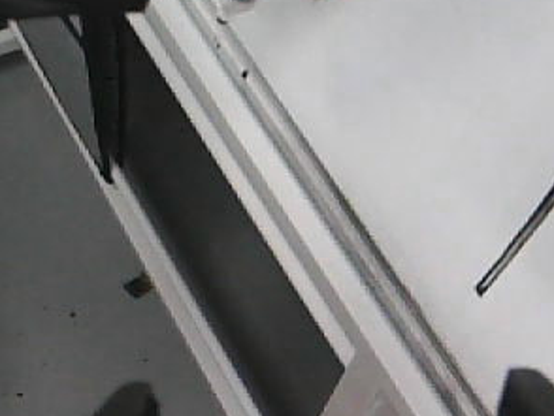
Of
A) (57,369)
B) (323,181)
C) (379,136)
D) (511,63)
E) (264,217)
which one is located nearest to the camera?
(511,63)

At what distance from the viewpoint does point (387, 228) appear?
33.7 centimetres

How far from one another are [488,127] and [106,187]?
0.602m

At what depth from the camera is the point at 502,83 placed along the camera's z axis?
239 millimetres

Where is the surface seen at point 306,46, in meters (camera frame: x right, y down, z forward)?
(0.011, -0.059, 0.336)

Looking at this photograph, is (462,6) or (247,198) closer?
(462,6)

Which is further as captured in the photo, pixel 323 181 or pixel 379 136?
pixel 323 181

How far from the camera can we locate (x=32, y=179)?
133.7 centimetres

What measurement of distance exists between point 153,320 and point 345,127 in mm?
959

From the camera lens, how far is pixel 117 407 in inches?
4.02

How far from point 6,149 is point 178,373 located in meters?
0.418

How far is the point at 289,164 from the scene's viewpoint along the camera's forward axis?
0.416 m

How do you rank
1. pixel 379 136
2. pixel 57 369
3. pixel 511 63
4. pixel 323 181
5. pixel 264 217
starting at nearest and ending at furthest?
pixel 511 63
pixel 379 136
pixel 323 181
pixel 264 217
pixel 57 369

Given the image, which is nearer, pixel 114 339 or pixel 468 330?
pixel 468 330

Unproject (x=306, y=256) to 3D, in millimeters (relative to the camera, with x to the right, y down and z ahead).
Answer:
(13, 22, 418)

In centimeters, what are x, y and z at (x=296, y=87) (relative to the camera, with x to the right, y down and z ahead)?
(0.8, -4.7, 35.9)

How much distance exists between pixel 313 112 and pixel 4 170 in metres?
1.064

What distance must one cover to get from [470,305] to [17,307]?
1.031m

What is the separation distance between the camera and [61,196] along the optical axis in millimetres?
1329

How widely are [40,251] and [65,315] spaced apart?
10.1 cm

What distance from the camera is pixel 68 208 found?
1.322 metres

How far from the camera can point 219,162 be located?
499 mm

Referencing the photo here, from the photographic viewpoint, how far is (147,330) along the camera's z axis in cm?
125.0
